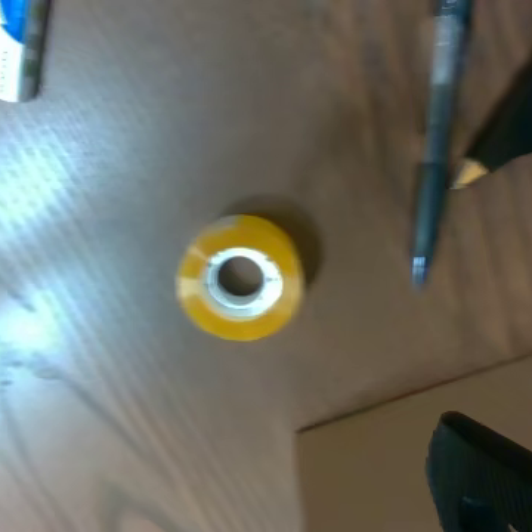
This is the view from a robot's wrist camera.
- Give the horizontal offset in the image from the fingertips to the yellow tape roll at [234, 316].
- right 1.6 centimetres
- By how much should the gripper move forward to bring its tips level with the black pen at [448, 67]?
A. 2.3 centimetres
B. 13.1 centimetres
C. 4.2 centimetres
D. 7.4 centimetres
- B
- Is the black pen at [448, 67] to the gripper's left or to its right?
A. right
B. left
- A
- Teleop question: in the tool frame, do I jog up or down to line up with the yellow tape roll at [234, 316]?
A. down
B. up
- A
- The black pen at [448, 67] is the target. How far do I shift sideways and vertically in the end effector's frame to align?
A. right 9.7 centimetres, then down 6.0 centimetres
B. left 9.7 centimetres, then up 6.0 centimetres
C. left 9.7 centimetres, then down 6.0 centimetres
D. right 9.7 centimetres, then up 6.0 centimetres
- D
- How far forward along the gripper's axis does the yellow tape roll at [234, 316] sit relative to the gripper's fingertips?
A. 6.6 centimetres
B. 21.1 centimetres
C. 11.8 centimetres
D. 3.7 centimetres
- C
